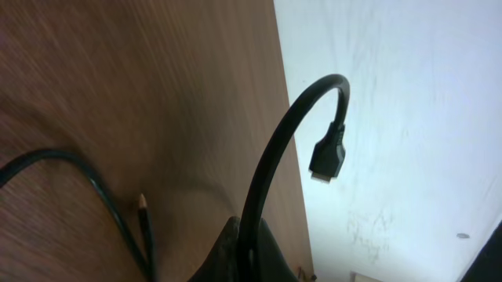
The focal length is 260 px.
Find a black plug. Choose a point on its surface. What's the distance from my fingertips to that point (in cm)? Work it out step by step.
Where the fingertips would meet: at (249, 231), depth ~ 9.5 cm
Black plug: at (328, 155), depth ~ 18.4 cm
Forward = object depth - fingertip depth = 18.4 - 9.5 = 8.9 cm
Right of the fingertips ~ 5.6 cm
Down from the fingertips ~ -2.4 cm
Distance = sqrt(forward**2 + right**2 + down**2) = sqrt(8.9**2 + 5.6**2 + (-2.4)**2) = 10.8 cm
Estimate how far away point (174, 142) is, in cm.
23.8
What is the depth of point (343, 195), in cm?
60.0
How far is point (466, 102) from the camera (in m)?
0.357
